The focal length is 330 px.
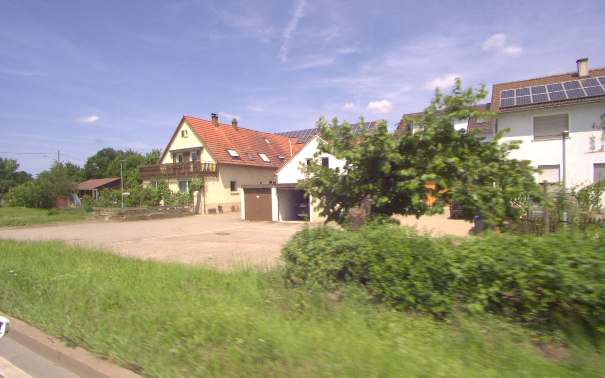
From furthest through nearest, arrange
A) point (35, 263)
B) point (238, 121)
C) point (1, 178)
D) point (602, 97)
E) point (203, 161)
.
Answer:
point (1, 178), point (238, 121), point (203, 161), point (602, 97), point (35, 263)

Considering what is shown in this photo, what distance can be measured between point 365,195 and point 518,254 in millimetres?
2998

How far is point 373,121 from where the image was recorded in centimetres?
4327

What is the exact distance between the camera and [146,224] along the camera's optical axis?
21337mm

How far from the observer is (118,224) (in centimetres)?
2114

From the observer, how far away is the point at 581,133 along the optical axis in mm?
18553

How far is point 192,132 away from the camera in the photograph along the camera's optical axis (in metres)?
33.3

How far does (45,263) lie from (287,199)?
17920 mm

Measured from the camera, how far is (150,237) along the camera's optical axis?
50.7 ft

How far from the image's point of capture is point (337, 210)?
25.5 ft

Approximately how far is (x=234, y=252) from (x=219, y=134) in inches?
1012

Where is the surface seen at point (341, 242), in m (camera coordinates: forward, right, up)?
(5.51, 0.65, -0.85)

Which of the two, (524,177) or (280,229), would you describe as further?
(280,229)

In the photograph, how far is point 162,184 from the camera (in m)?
31.1

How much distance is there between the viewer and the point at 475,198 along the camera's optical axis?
5.36 meters

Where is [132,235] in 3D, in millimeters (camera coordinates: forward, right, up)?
(16105, -8225, -2158)

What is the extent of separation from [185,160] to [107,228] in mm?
16131

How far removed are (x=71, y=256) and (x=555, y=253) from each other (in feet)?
28.6

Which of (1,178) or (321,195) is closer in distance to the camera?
(321,195)

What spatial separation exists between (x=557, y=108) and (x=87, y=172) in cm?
8785

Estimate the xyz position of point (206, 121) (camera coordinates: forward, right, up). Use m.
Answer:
(35.69, -10.34, 6.98)

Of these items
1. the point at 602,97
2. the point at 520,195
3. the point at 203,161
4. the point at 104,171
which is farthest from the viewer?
the point at 104,171

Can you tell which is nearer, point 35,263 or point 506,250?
point 506,250
